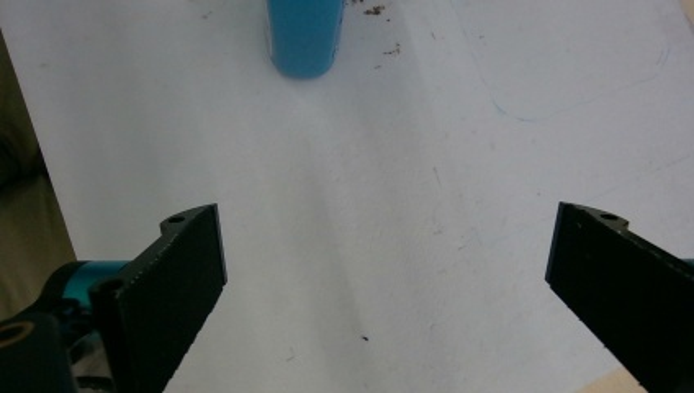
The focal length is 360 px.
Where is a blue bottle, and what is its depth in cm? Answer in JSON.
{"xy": [305, 20], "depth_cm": 18.0}
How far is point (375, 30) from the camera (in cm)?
26.0
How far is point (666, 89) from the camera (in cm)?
29.4
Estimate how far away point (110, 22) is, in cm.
23.3
